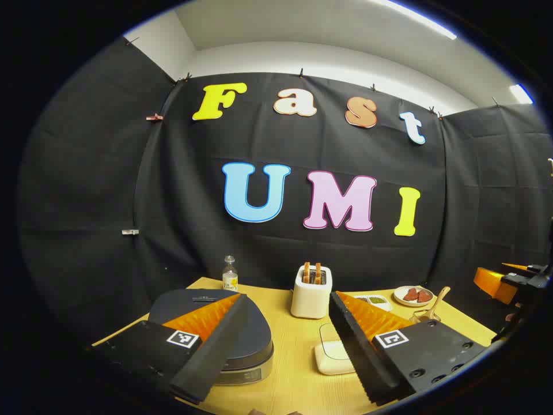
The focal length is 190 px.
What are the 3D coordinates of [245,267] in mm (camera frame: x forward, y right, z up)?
(867, -158, -336)

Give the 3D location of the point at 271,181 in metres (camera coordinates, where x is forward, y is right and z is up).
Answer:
(0.898, -0.025, 0.143)

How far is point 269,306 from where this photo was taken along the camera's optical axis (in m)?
0.620

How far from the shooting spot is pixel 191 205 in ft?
2.937

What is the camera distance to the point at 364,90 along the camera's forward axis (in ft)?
3.054

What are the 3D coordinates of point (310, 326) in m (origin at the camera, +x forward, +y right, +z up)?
(0.484, 0.106, -0.449)

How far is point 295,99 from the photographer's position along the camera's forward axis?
0.936 m

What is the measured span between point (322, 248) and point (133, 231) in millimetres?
1016

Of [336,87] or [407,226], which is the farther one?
[336,87]

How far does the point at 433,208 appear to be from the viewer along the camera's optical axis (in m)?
0.842

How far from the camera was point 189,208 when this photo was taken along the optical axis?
0.894 m

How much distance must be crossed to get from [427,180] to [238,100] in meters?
1.312

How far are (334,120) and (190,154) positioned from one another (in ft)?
2.775

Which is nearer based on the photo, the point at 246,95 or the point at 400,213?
the point at 400,213

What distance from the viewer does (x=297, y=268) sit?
854 millimetres

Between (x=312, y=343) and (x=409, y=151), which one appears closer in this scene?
(x=312, y=343)

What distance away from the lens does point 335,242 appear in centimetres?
85.5

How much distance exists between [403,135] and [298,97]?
72.6 cm

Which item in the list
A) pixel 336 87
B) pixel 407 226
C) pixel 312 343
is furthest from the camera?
pixel 336 87

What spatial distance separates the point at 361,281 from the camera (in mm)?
827

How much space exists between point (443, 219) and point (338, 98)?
3.733ft

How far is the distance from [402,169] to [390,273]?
687 millimetres

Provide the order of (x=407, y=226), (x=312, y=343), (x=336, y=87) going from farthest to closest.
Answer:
(x=336, y=87)
(x=407, y=226)
(x=312, y=343)
